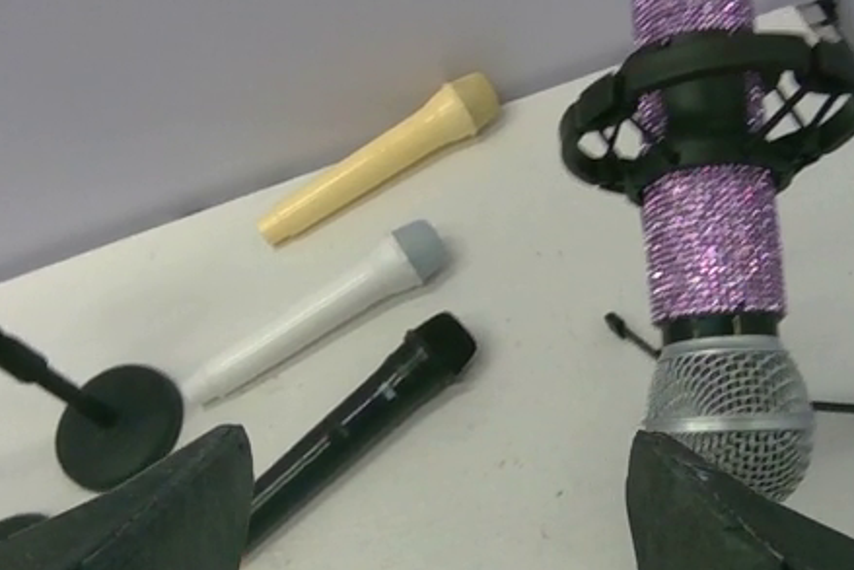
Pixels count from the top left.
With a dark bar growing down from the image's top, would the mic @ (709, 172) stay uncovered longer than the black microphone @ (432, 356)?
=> no
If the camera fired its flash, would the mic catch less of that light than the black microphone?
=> no
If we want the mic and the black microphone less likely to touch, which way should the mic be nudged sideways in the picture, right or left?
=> right
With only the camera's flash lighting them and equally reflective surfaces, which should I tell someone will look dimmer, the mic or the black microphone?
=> the black microphone
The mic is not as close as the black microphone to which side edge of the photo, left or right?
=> left
